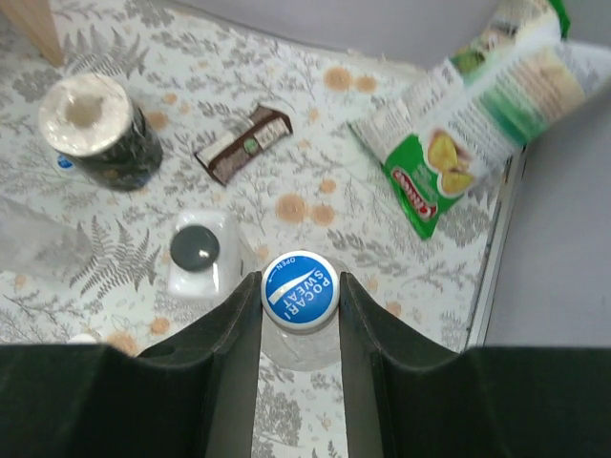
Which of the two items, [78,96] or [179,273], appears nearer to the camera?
[179,273]

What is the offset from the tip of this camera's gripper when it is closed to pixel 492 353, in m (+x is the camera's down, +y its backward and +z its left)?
(-0.008, 0.115, -0.018)

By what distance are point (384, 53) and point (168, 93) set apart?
311 millimetres

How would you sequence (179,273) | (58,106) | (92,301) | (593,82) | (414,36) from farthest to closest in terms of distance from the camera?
(414,36)
(92,301)
(58,106)
(593,82)
(179,273)

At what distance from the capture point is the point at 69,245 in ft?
1.319

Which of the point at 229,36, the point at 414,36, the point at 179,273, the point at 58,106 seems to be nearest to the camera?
the point at 179,273

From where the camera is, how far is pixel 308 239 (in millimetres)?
464

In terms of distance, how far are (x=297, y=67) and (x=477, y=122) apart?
0.272 meters

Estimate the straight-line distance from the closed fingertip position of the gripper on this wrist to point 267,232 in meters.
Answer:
0.321

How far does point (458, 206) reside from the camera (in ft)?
1.567

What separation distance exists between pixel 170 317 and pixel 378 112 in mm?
350

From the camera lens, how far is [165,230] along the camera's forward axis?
46.6 cm

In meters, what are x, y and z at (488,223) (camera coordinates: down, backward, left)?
(-0.012, -0.472, -0.231)

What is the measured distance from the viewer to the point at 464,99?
37.5 centimetres

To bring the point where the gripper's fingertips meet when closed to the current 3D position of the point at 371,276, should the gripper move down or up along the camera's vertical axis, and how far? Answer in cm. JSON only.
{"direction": "down", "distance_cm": 3.3}

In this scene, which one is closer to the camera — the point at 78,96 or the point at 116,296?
the point at 78,96

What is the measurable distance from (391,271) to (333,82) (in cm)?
27.5

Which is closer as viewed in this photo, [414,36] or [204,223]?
[204,223]

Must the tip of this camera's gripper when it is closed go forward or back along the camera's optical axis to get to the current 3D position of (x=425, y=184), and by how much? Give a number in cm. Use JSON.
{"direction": "forward", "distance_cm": 27.4}

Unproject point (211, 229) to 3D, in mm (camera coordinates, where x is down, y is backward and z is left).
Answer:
(-3, -294, 74)

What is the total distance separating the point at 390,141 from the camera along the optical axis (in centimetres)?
43.6

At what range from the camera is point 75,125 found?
1.265 feet

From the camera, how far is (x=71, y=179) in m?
0.483

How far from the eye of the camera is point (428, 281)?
0.452 m

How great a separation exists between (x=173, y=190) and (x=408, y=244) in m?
0.305

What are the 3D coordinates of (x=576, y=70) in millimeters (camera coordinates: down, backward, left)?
(-143, -325, -237)

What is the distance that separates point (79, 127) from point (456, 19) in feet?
1.470
